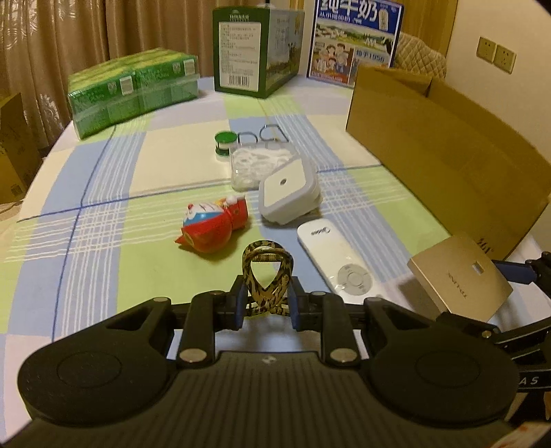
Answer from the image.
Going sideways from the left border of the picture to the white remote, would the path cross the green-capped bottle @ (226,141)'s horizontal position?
yes
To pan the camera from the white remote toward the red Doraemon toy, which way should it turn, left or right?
left
